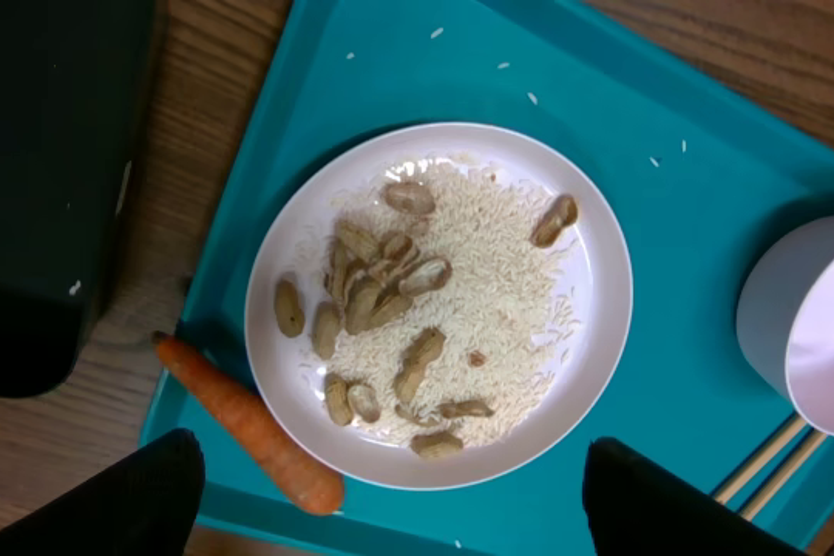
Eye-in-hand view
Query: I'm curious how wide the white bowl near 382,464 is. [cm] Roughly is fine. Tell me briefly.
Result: Width-wise, the white bowl near 382,464 comes in at 18cm.
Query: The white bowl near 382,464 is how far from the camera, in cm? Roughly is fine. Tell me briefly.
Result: From the viewpoint of this photo, the white bowl near 382,464 is 26cm away.
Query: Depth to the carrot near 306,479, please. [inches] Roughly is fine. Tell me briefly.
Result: The carrot near 306,479 lies at roughly 10in from the camera.
